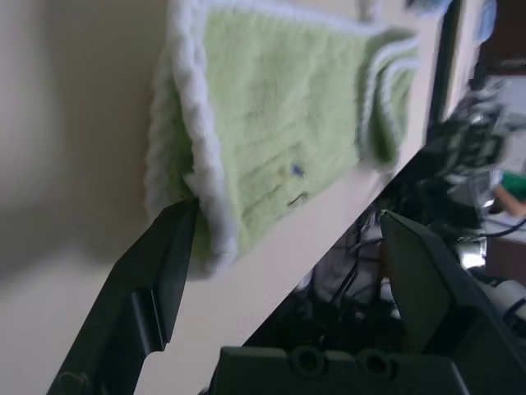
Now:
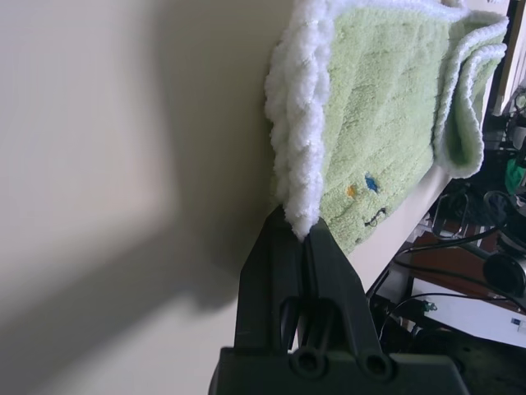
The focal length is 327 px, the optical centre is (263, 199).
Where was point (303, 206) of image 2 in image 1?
[207, 180]
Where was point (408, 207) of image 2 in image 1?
[344, 201]
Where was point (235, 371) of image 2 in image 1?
on the gripper
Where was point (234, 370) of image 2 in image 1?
on the gripper
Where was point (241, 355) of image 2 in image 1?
on the gripper
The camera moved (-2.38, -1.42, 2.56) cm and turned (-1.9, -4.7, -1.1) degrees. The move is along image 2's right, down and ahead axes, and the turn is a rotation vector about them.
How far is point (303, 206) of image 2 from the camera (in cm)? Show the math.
Same point in image 1: (207, 180)
Lens distortion: small
Without the rotation = (207, 180) rotated by (1.9, 4.7, 1.1) degrees = (235, 169)
Parallax in x = 235 − 303 = -68 px
Pixels from centre = 235 − 263 = -28 px
Depth = (focal length × move right − pixels from centre × move ahead) ÷ parallax = (327 × (-2.38) − (-28) × 2.56) ÷ (-68) = (-778.26 − (-71.68)) ÷ (-68) = -706.58 ÷ (-68) = 10.4 cm
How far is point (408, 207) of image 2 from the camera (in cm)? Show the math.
Same point in image 1: (344, 201)
Lens distortion: small
Without the rotation = (344, 201) rotated by (1.9, 4.7, 1.1) degrees = (373, 192)
Parallax in x = 373 − 408 = -35 px
Pixels from centre = 373 − 263 = 110 px
Depth = (focal length × move right − pixels from centre × move ahead) ÷ parallax = (327 × (-2.38) − 110 × 2.56) ÷ (-35) = (-778.26 − 281.6) ÷ (-35) = -1059.86 ÷ (-35) = 30.3 cm
